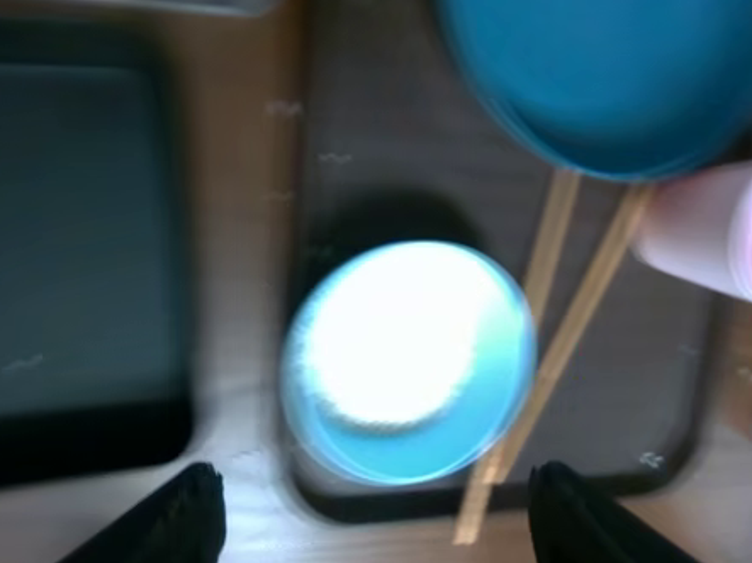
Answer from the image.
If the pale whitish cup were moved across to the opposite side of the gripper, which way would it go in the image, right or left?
left
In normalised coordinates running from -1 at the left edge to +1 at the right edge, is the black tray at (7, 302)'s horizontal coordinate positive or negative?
negative
